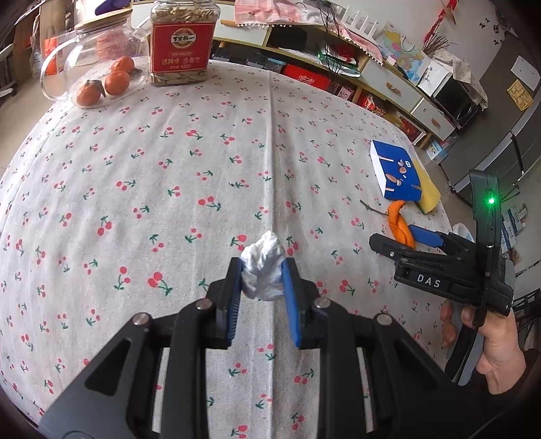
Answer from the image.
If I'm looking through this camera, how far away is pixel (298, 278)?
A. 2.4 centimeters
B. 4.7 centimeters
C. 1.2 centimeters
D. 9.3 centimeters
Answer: D.
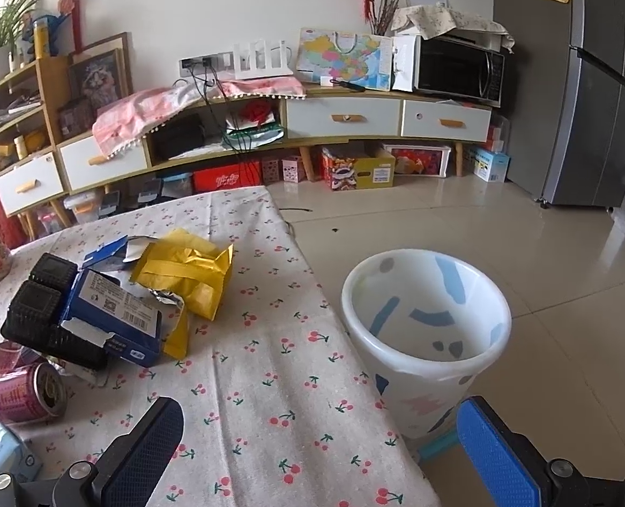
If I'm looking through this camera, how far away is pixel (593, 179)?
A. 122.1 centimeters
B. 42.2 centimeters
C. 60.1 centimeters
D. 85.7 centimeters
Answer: A.
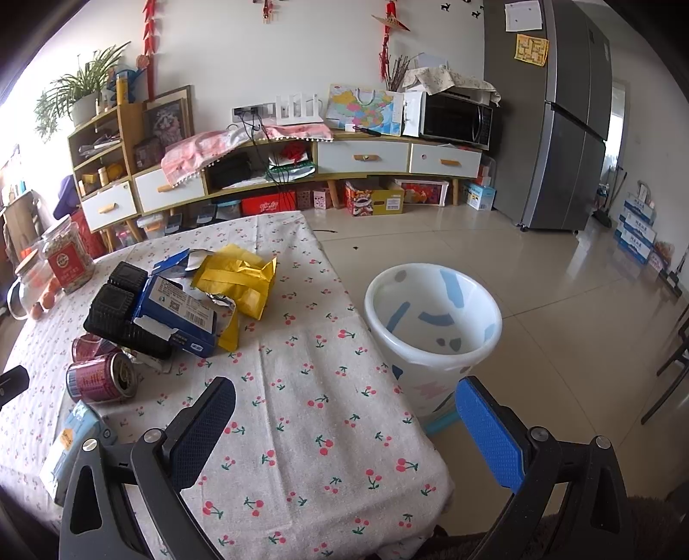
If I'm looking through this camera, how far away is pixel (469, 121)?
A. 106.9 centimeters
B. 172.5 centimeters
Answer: A.
